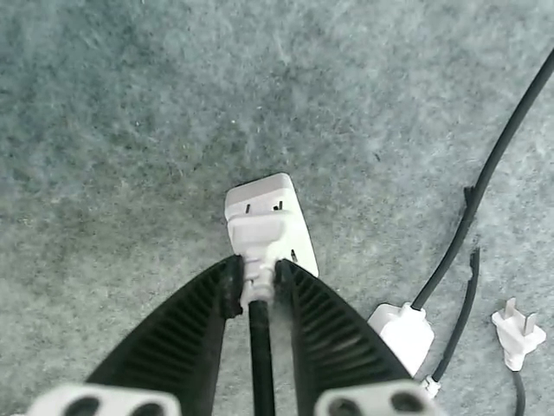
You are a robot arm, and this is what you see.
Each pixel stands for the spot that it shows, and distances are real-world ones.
The segment joining the spot at <59, 310> and the spot at <365, 143> has a length of 16.9 centimeters.
From the viewpoint of this photo, the spot at <141, 200> is 17.2 centimeters away.
Of the spot at <162, 321> and the spot at <428, 55>, the one sitting further away is the spot at <428, 55>.
The z-distance from the camera to the spot at <249, 288> is 12.3 centimeters.
The spot at <59, 310> lies at roughly 19.5 centimeters from the camera.
